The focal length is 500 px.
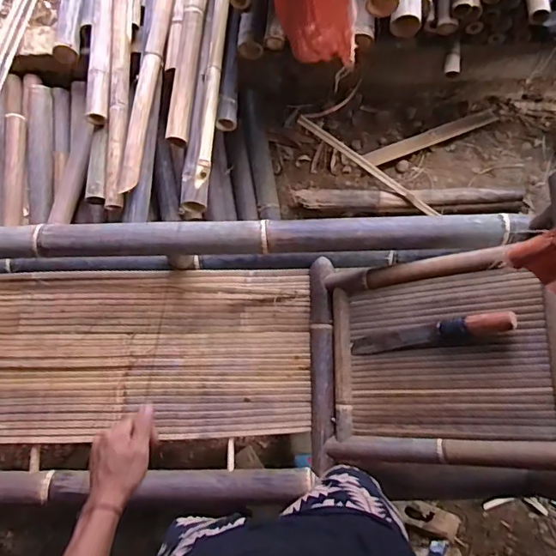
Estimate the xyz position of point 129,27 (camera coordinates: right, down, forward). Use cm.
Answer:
(-40.9, -69.3, 137.6)

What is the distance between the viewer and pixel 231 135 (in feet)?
4.890

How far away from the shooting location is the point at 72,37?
4.573 feet

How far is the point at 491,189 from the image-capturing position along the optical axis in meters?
1.442

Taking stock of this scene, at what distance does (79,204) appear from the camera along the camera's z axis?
4.659 feet

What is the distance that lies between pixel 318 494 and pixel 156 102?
1.095 meters

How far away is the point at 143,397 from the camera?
3.616 ft

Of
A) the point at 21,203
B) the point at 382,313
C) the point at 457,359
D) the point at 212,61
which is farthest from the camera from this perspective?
the point at 21,203

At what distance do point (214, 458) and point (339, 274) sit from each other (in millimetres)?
639

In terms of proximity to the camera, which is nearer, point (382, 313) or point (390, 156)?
point (382, 313)

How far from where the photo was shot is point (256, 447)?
1.390 m

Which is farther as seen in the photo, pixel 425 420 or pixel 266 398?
pixel 266 398

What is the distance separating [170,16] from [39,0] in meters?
0.466

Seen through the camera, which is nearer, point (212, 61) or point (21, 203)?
point (212, 61)

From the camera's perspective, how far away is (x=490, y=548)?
4.329ft

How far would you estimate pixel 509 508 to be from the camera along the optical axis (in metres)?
1.328

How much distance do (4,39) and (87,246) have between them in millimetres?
801

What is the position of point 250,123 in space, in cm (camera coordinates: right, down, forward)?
(-8.2, -47.0, 152.0)

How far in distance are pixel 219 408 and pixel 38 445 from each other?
41.5 cm

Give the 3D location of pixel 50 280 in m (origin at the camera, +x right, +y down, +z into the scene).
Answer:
(-0.536, 0.005, 1.171)

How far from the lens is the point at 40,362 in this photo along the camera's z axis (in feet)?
3.641

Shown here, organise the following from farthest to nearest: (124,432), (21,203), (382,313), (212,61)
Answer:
(21,203) > (212,61) > (382,313) > (124,432)

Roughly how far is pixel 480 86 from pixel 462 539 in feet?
4.227
